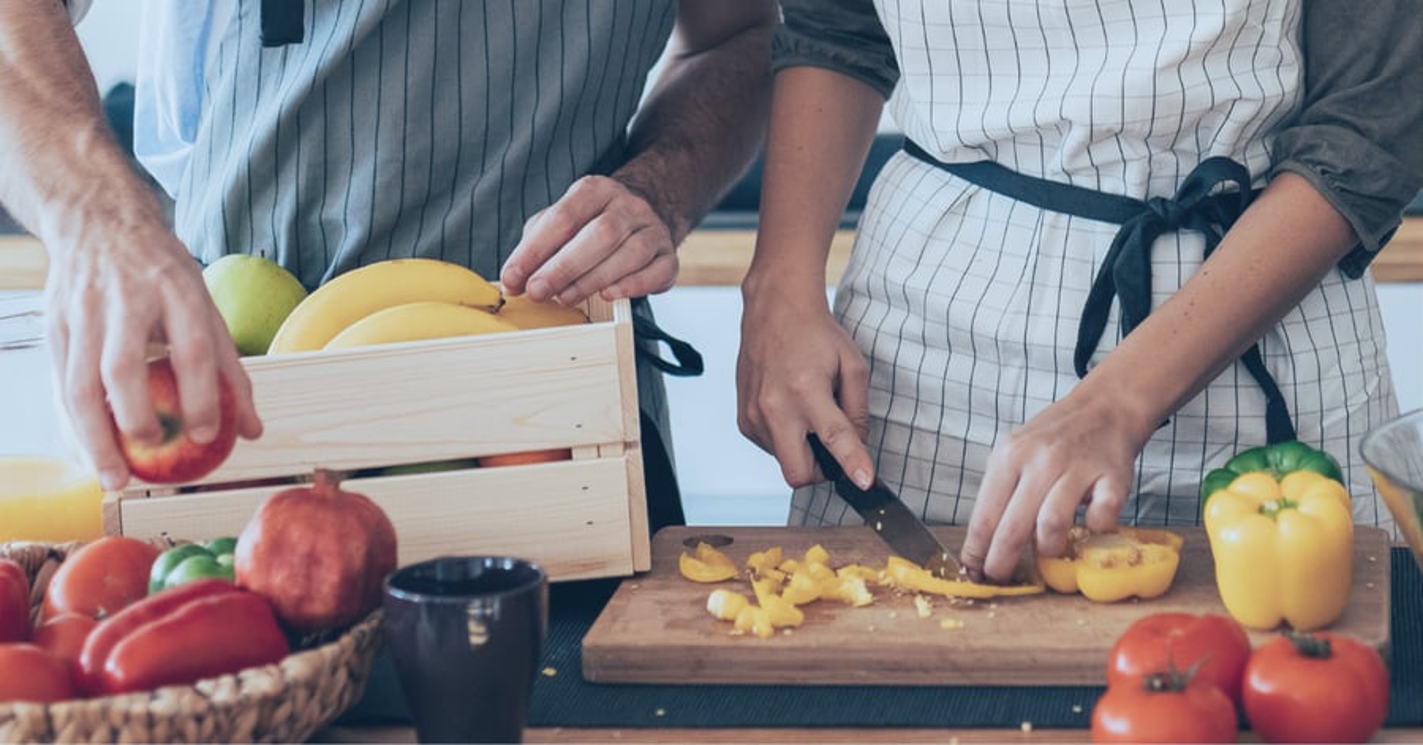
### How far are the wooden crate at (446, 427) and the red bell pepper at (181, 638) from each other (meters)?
The vector from the wooden crate at (446, 427) to the red bell pepper at (181, 638) has a length of 0.26 meters.

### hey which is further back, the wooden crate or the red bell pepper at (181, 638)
Of the wooden crate and the red bell pepper at (181, 638), the more distant from the viewpoint is the wooden crate.

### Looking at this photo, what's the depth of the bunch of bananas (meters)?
The photo places the bunch of bananas at a depth of 1.46 meters.

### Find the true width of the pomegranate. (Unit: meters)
To fit around the pomegranate, the fingers should spread 0.08 meters.

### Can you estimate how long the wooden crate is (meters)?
The length of the wooden crate is about 0.30 meters.

